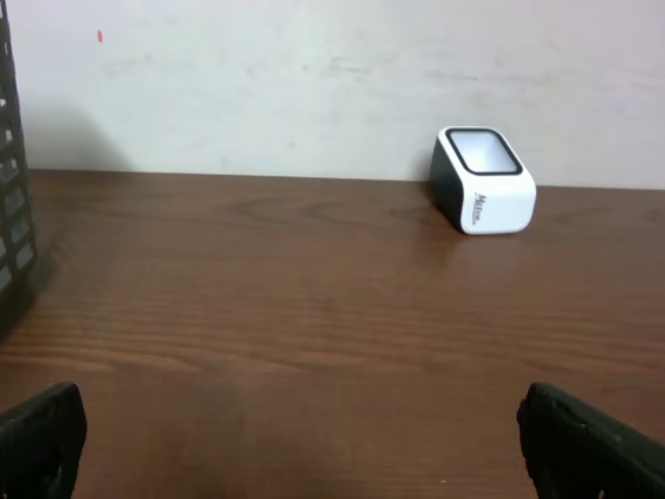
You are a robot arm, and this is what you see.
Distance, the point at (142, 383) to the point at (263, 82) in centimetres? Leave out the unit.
39.0
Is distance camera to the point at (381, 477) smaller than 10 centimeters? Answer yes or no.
no
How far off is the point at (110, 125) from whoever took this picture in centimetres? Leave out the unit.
55.1
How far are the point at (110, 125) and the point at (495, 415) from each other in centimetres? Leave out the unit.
53.3
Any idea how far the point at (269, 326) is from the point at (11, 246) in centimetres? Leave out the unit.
19.4
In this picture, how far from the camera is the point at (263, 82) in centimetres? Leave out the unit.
54.6
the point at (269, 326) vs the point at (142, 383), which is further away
point at (269, 326)
